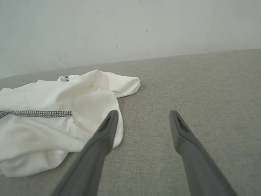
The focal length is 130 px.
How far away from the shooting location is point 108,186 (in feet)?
0.539

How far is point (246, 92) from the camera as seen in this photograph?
0.725 ft

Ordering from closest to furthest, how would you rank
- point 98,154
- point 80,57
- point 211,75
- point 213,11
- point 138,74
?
point 98,154 → point 211,75 → point 138,74 → point 213,11 → point 80,57

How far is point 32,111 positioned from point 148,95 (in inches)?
6.99

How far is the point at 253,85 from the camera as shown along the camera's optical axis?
0.230m

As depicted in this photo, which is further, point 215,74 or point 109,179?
point 215,74

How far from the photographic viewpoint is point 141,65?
366 mm

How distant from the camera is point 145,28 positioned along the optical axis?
47.5cm

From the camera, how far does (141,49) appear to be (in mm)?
534

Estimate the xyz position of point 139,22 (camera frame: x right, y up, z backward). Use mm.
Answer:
(31, 263, -464)

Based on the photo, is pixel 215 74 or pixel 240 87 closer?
pixel 240 87

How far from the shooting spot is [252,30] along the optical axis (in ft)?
1.381

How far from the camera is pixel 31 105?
0.575 ft

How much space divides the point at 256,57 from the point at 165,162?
366mm

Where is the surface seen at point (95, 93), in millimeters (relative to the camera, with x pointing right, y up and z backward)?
(-55, 7, -219)

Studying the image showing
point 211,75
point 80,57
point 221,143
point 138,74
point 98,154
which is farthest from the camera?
point 80,57

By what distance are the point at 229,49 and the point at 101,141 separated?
1.986 feet

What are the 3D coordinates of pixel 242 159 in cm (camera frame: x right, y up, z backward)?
(13.8, -7.6, -14.9)

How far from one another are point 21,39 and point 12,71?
22.1cm

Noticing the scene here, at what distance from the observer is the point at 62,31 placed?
1.727 ft

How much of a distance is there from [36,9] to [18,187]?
549 mm

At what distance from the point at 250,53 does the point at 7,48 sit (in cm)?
91.4
